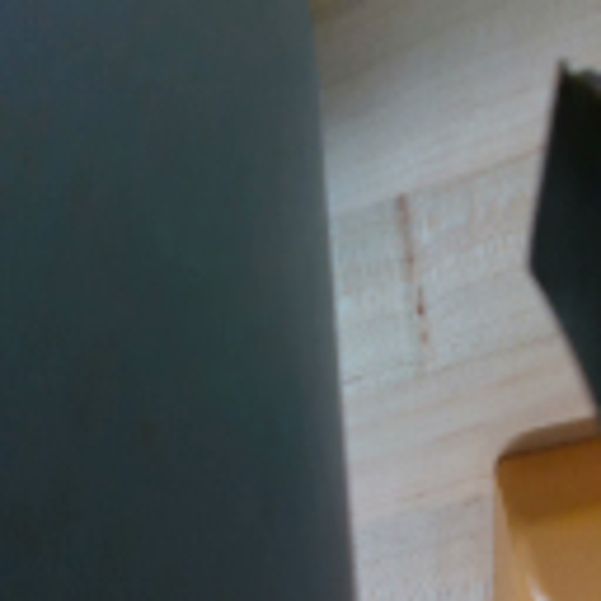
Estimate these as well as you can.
Input: what is distance between the surface at 429,387 and the surface at 387,401
Answer in millimetres. Digits only.
Output: 10
Input: what is distance between the surface at 584,462 and the surface at 382,415
Answer in millimetres. Digits only.
Output: 50
Input: what is distance between the surface at 542,25 and the surface at 471,575
Answer in millimetres. Digits only.
Output: 113
Input: The surface at 471,575 is further than the surface at 584,462 by how much, in millimetres? Digits only.
Output: 23
Input: whats closer to the camera the surface at 382,415 or the surface at 542,25
Output: surface at 542,25
Input: depth from camera for the surface at 373,251
Answer in millimetres. Digits only.
Output: 119
Input: Where along the depth axis is the surface at 429,387, counting from the camera, in millimetres? Digits only.
Output: 135
Input: How much distance separates the camera from the surface at 387,401, in millimetres? Digits only.
Output: 136
